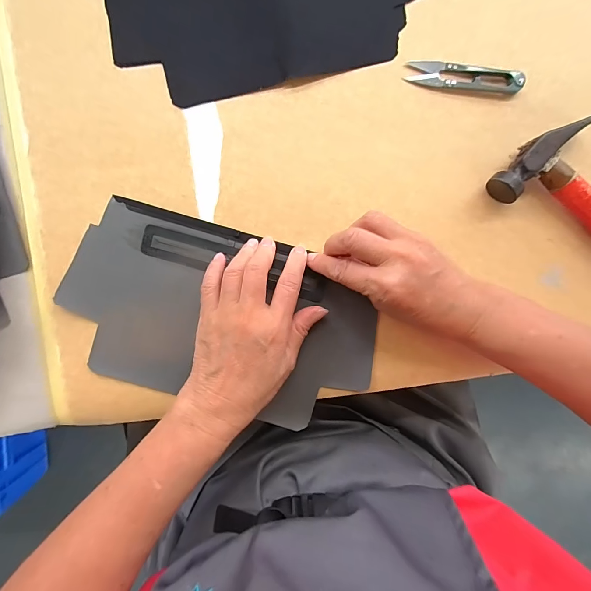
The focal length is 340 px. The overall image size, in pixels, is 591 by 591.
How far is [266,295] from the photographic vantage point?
0.925ft

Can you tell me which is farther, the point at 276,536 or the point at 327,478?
the point at 327,478

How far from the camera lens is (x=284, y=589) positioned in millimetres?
184

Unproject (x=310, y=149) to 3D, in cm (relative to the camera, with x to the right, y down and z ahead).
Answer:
(1.4, -13.7, 31.2)

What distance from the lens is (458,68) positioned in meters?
0.300

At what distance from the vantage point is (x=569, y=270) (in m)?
0.306

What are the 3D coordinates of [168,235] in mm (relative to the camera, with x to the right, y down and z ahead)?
(-120, -57, 316)

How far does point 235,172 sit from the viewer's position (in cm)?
31.3

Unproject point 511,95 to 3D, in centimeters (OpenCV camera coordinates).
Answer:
(19.7, -18.3, 30.4)

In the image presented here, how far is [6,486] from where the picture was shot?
912 mm

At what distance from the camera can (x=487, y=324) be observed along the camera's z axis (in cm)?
26.1

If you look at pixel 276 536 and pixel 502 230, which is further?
pixel 502 230

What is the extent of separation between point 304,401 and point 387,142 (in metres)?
0.255

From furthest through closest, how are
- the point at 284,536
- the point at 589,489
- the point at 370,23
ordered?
the point at 589,489, the point at 370,23, the point at 284,536

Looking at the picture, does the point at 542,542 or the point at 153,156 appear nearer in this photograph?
the point at 542,542

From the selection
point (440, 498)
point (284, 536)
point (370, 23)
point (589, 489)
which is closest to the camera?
point (284, 536)

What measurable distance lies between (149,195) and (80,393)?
0.201m

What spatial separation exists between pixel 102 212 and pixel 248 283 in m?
0.167

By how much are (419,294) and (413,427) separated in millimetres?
219

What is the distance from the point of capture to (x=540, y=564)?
0.676 ft

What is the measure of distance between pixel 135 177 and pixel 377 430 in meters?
0.362

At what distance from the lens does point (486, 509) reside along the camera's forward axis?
250 millimetres

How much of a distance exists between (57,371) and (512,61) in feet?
1.678
